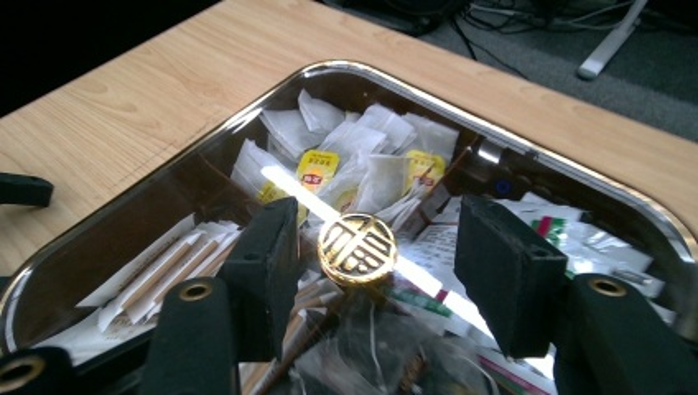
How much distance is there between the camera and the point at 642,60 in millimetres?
1433

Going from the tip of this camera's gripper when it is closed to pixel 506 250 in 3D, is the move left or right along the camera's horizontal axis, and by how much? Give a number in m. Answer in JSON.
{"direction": "right", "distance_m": 0.026}

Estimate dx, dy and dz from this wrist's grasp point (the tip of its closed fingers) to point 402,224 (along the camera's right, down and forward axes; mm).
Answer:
(20, 8, 78)

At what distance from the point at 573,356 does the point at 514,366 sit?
0.11 m

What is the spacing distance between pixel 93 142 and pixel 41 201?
67 millimetres

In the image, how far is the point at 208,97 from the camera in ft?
1.09

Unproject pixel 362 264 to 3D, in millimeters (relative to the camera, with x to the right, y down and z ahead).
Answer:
(6, 27, 143)

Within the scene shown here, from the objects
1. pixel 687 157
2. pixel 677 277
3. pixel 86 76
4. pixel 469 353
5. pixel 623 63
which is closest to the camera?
pixel 469 353

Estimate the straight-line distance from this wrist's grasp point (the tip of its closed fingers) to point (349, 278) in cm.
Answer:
3.9

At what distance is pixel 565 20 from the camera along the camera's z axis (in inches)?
63.52

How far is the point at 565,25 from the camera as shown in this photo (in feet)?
5.23

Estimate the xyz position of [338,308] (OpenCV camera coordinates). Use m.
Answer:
(-0.005, 0.051, 0.163)

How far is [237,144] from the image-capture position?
0.751 ft

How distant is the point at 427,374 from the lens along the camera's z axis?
14.4 cm

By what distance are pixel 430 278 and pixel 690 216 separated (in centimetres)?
20.8

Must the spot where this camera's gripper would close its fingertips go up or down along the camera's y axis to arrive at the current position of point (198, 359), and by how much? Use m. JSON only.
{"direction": "down", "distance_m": 0.017}

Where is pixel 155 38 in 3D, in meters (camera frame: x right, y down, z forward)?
(-0.213, -0.175, 0.392)

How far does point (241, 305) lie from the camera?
0.07 meters

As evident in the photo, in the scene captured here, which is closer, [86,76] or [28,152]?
[28,152]

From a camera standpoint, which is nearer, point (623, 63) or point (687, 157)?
point (687, 157)

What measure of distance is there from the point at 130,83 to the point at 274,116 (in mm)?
202

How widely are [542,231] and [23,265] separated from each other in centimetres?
25.7

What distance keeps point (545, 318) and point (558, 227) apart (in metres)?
0.14

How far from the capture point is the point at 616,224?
19.9 centimetres

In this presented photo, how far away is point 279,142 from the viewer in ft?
0.76

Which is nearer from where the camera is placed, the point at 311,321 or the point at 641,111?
the point at 311,321

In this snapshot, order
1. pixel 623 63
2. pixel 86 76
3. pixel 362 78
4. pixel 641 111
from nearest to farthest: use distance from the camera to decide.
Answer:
pixel 362 78 → pixel 86 76 → pixel 641 111 → pixel 623 63
